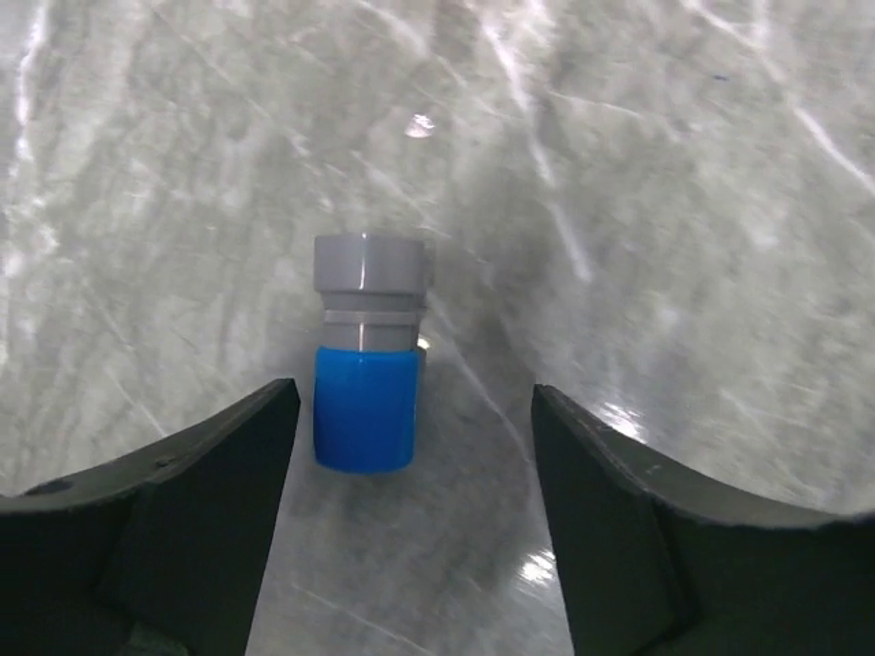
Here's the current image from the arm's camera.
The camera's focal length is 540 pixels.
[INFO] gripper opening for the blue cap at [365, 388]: 26 mm
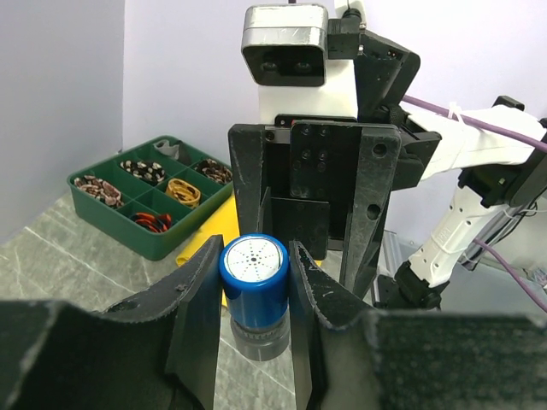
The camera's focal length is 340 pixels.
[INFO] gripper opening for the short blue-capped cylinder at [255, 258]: 18 mm
